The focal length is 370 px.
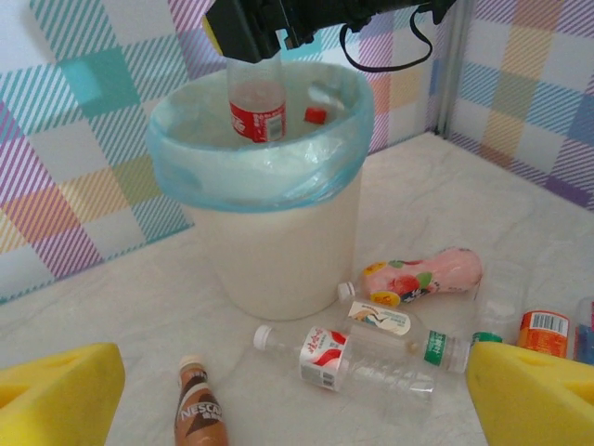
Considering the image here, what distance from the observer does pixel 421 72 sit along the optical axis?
850mm

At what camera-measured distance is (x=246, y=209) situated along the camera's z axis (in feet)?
1.222

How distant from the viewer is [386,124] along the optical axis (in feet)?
2.903

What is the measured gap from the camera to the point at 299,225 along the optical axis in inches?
15.88

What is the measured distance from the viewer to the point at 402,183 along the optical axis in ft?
2.542

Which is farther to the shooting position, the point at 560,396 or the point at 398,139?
the point at 398,139

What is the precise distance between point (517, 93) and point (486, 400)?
0.861 metres

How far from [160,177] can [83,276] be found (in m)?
0.382

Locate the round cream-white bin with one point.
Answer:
(279, 255)

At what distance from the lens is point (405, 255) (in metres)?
0.618

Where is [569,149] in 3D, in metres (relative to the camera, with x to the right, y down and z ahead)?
(0.548, -0.148, 0.712)

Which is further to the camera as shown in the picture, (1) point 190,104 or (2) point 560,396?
(1) point 190,104

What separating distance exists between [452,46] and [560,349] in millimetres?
689

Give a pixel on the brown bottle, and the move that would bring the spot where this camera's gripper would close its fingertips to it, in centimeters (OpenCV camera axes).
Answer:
[200,411], offset (-10.2, 17.1, 30.7)

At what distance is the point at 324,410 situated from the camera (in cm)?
44.2

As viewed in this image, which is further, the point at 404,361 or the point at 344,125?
the point at 404,361

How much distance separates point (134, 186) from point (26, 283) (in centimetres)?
26.9

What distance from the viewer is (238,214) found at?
0.381 metres

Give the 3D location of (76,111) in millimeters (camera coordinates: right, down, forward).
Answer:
(-332, -173, 557)
